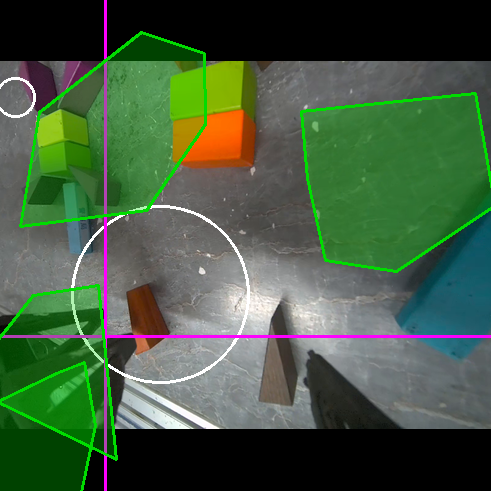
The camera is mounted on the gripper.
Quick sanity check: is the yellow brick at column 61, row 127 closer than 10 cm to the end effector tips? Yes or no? no
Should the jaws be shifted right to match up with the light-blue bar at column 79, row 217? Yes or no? no
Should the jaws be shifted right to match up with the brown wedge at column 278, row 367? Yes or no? yes
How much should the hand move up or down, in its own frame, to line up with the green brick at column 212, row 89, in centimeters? Target offset 11.5 cm up.
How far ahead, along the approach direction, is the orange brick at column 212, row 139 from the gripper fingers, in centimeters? That'd be 10.2 cm.
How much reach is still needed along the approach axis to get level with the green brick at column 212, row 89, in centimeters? Around 11.2 cm forward.
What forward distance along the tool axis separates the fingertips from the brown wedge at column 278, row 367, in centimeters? Approx. 3.3 cm.
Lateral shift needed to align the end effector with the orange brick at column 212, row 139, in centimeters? Maybe 0.6 cm to the left.
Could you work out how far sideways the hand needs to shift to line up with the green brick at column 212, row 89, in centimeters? Just about 0.6 cm to the left.
